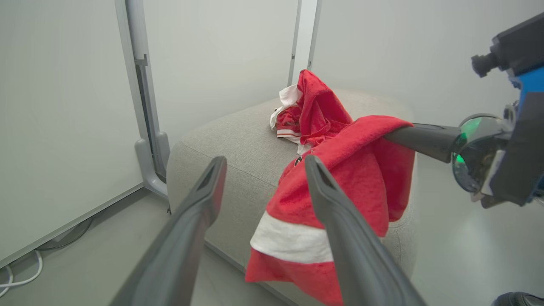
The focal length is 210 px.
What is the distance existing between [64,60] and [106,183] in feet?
1.169

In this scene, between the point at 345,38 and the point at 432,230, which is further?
the point at 345,38

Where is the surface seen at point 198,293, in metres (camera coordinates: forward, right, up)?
(0.500, -0.181, -0.363)

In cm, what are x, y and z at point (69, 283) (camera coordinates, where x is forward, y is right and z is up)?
(48.2, -50.8, -34.4)

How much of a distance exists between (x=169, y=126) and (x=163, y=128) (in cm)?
2.8

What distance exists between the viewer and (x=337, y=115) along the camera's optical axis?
0.425 m

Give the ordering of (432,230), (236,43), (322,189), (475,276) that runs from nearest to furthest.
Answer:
(322,189)
(475,276)
(432,230)
(236,43)

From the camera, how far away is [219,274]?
546 mm

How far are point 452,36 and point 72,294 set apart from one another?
5.412ft

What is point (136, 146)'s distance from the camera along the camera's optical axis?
26.40 inches

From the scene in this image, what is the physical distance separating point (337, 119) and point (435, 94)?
973 millimetres

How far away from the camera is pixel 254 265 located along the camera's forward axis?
197mm

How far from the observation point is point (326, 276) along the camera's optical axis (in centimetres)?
18.3

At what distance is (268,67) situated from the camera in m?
1.218

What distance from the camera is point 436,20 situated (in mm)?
935

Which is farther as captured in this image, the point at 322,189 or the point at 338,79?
the point at 338,79

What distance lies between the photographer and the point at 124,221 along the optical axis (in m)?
0.669

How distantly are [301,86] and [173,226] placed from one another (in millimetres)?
360

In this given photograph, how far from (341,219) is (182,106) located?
2.715ft

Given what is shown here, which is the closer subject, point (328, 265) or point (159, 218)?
point (328, 265)

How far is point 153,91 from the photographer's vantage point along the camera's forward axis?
66.6 cm

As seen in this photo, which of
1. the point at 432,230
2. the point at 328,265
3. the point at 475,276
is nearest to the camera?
the point at 328,265

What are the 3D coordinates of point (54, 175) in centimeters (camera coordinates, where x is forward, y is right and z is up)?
(49.4, -54.9, -7.3)
